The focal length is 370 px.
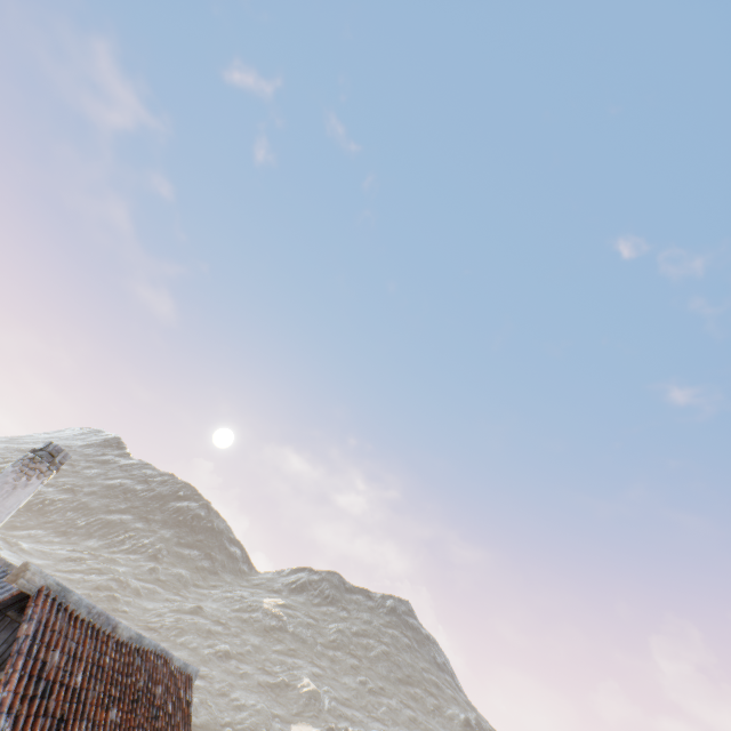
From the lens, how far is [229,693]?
43406mm

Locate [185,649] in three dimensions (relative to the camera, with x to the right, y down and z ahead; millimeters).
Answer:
(-24517, 38683, 49812)

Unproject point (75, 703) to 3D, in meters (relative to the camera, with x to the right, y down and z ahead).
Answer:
(-4.98, 5.80, 6.28)

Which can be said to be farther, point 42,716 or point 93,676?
point 93,676

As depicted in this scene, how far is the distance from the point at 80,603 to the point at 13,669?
159 cm

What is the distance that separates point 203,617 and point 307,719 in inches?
982

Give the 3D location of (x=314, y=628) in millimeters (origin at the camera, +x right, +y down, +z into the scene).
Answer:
(-10812, 56004, 77750)

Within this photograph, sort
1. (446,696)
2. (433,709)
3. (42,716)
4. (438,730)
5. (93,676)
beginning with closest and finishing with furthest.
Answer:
(42,716)
(93,676)
(438,730)
(433,709)
(446,696)

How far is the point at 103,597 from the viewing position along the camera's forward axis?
53.2 meters

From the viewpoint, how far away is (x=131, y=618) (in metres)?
52.5

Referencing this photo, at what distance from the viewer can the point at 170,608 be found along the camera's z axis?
2378 inches

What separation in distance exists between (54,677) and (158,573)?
83637mm

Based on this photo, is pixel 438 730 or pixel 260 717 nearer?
pixel 260 717

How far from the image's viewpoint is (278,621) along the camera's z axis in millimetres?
71750

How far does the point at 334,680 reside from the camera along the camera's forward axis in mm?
61375

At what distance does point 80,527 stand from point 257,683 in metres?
55.7

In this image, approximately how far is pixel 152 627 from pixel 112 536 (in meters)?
37.3

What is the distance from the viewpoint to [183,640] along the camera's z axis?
51438mm

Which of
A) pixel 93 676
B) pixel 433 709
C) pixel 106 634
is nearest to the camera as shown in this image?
pixel 93 676

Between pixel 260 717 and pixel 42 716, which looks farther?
pixel 260 717

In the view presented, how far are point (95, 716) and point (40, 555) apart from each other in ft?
252

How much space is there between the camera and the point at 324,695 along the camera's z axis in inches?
2124

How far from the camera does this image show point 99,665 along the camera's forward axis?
7027 millimetres
